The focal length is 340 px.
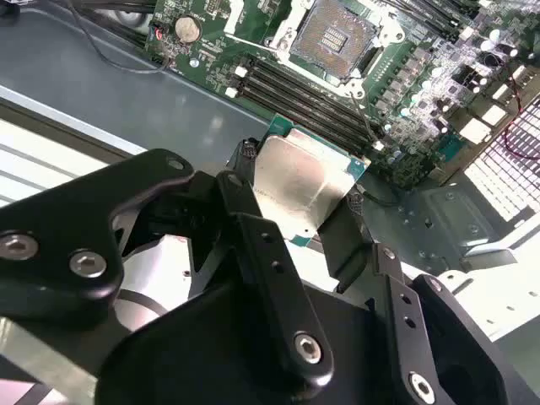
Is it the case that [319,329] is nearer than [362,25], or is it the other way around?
[319,329]

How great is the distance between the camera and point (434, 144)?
1.098 feet

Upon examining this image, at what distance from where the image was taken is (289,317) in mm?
68

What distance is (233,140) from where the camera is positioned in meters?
0.268

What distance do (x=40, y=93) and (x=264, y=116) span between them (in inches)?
7.22

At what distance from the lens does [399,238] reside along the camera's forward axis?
28.2cm

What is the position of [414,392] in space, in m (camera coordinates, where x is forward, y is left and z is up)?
(0.065, -0.029, -0.038)

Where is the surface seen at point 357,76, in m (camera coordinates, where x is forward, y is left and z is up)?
(0.298, -0.079, 0.111)

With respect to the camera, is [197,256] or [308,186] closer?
[197,256]

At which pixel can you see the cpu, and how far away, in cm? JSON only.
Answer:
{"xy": [296, 180], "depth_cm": 14.7}

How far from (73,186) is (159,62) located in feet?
0.820

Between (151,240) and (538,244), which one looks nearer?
(151,240)

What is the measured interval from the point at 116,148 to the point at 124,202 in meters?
0.115

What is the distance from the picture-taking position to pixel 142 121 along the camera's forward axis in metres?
0.228

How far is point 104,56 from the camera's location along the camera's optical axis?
268 mm

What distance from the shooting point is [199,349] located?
0.063 m

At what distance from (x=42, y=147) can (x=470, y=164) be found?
1.128 ft

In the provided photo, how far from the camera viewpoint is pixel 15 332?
0.058 meters
